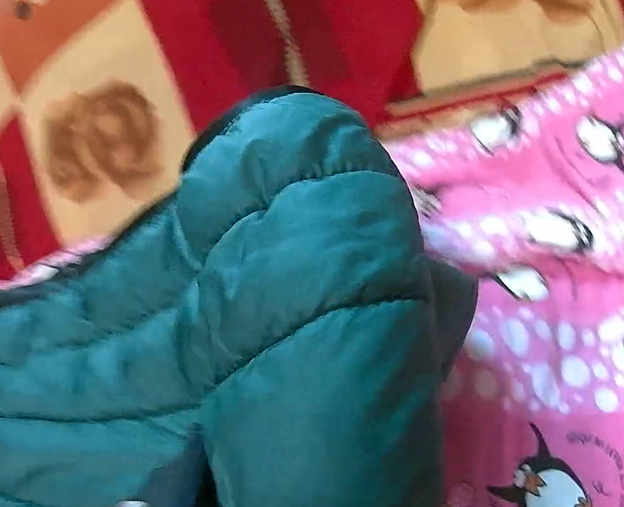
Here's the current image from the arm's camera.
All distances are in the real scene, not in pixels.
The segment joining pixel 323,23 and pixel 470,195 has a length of 21.5 centimeters.
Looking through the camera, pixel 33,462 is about 12.9 centimeters away.
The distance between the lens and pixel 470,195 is 29.4 centimeters.
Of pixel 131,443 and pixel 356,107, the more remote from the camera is pixel 356,107.
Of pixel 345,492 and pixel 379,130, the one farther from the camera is pixel 379,130.
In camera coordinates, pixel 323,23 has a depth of 34.1 centimeters.
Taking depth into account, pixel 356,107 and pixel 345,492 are 34.4 centimeters apart.
